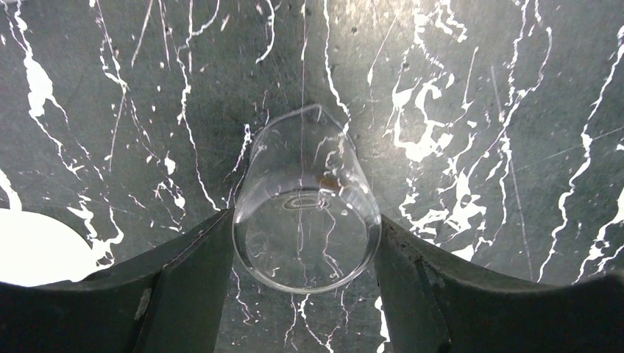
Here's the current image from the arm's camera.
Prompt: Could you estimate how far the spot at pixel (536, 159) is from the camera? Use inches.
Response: 7 in or so.

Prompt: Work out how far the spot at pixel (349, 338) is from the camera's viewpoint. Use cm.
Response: It's roughly 23 cm from the lens.

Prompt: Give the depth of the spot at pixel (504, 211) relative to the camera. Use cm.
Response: Approximately 19 cm.

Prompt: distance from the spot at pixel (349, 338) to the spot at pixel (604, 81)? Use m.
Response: I get 0.22 m.

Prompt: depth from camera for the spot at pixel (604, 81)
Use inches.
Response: It's about 6 in away.

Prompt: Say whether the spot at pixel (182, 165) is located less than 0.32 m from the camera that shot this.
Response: yes

